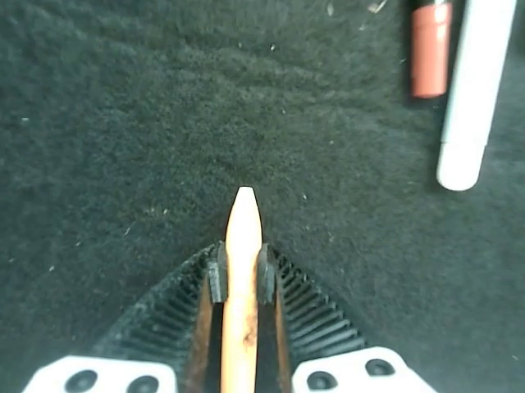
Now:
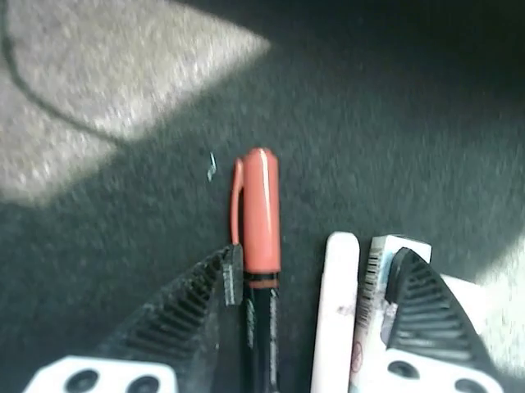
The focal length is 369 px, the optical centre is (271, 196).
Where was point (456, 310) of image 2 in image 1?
on the gripper
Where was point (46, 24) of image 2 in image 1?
out of view
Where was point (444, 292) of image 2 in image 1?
on the gripper
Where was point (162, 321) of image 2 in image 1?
on the gripper
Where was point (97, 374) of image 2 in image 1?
on the gripper
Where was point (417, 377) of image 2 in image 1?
on the gripper
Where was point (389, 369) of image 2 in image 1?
on the gripper
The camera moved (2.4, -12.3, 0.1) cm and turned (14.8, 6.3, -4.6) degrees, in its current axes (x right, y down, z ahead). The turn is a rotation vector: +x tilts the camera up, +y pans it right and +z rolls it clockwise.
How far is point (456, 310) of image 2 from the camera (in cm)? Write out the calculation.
Match in image 1: it moves with the camera, so can't triangulate
Depth by eye: about 9.3 cm
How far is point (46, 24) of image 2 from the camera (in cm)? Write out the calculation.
Match in image 1: out of view, so can't triangulate
Depth by eye: about 13.3 cm
